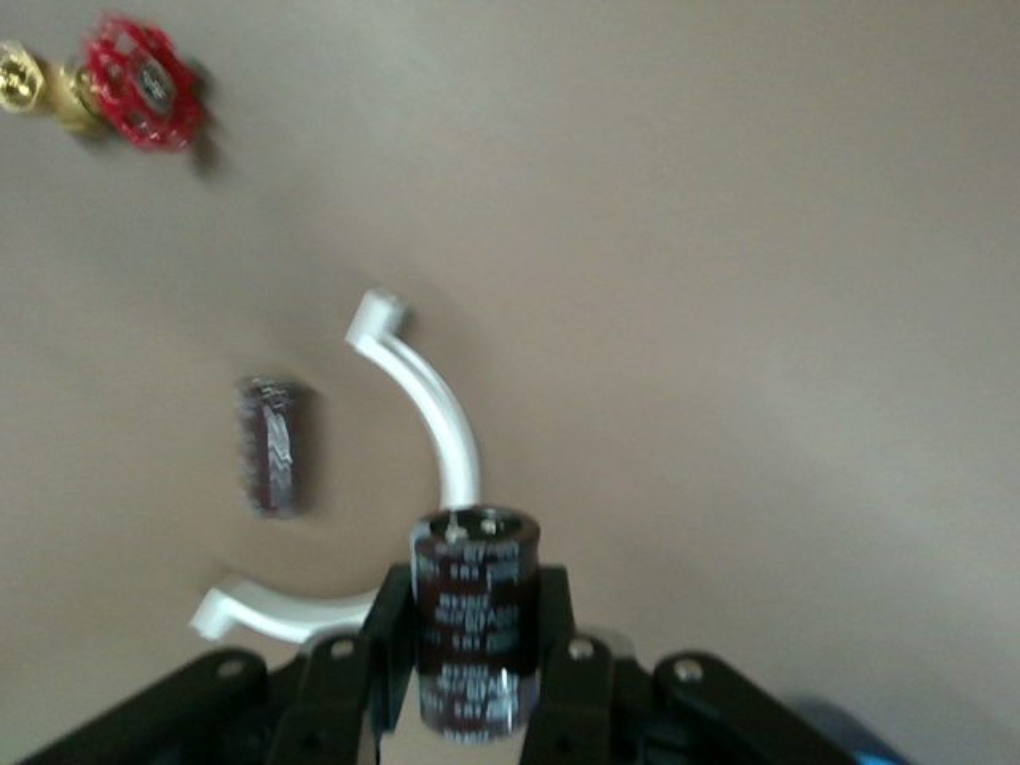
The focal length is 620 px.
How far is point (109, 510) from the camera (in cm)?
33.2
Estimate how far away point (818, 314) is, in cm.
28.0
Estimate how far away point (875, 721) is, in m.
0.315
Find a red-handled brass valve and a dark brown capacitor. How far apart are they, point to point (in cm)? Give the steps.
Red-handled brass valve: pixel (129, 86), depth: about 24.7 cm
Dark brown capacitor: pixel (271, 405), depth: about 28.6 cm
Difference across the image: about 13.7 cm
Depth difference = 28.6 - 24.7 = 3.9 cm
Total distance = sqrt(difference across the image^2 + depth difference^2) = sqrt(13.7^2 + 3.9^2) = 14.2 cm
